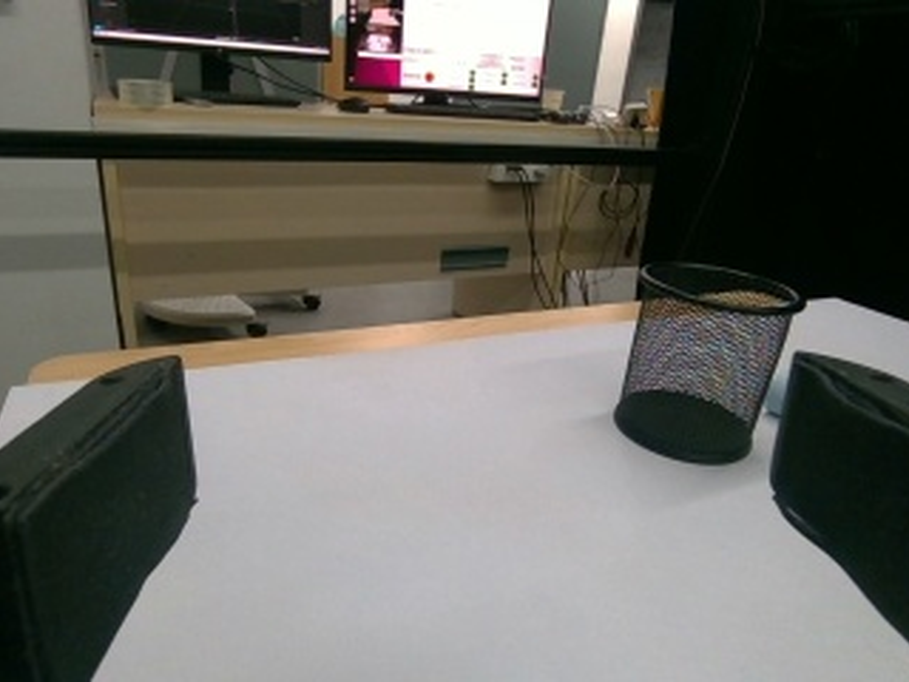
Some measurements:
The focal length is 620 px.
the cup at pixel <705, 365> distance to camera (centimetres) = 34.0
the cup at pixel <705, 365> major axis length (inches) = 4.9
